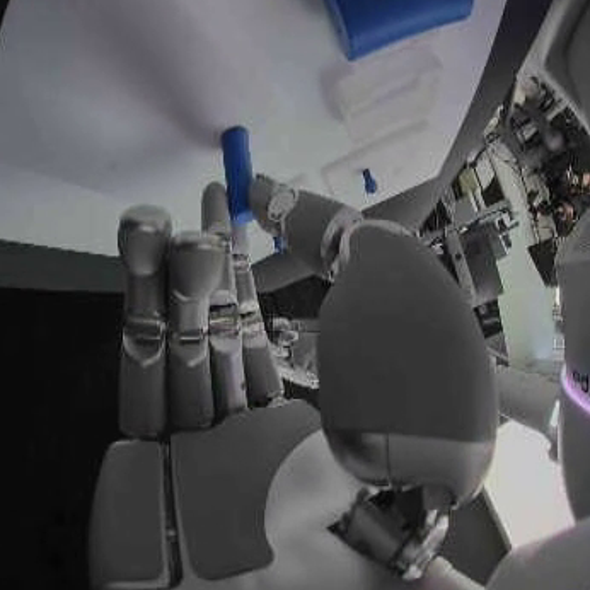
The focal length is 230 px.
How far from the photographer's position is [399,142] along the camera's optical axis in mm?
186

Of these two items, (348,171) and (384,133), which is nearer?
(384,133)

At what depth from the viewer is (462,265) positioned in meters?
1.08

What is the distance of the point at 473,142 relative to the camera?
230mm

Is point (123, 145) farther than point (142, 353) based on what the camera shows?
Yes

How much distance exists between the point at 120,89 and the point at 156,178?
0.215 ft

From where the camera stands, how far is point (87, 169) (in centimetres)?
9.3

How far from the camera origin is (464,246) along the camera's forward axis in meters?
1.11

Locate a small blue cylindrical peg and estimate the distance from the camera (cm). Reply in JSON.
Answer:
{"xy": [237, 173], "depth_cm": 11.0}

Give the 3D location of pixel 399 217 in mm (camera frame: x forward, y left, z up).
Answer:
(468, -235, 135)

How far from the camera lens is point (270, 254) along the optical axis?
1.351 feet

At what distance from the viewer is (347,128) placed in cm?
15.6

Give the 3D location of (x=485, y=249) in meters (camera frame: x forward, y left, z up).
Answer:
(1.061, -1.112, 0.185)

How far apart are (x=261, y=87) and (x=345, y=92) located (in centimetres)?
5.6

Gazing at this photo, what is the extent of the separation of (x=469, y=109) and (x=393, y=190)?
0.14m

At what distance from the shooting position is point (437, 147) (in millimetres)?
218

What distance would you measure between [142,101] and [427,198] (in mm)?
484

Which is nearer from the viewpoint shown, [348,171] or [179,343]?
[179,343]
